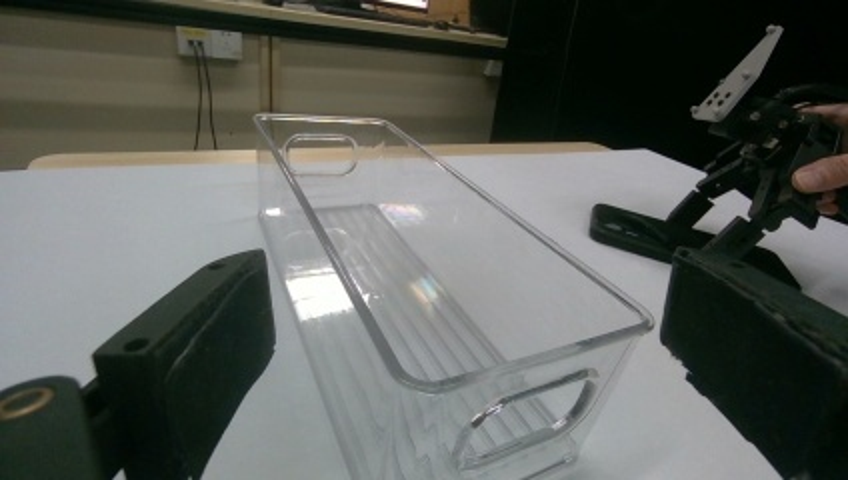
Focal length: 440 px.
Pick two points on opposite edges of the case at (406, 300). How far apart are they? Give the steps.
Actual size ≈ 12.8 cm
Opposite edges: (327, 409), (485, 193)
Size in pixels = √((485 - 327)² + (409 - 193)²) = 268 px
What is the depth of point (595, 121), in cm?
152.2
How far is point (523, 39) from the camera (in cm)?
142.5
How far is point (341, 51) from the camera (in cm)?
151.5
